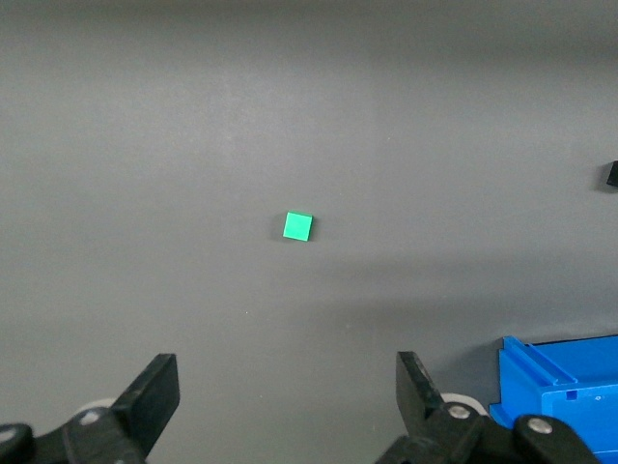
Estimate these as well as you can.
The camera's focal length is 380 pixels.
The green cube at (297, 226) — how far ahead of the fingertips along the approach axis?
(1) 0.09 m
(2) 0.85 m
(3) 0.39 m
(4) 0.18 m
3
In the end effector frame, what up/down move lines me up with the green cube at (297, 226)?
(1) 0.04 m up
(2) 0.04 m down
1
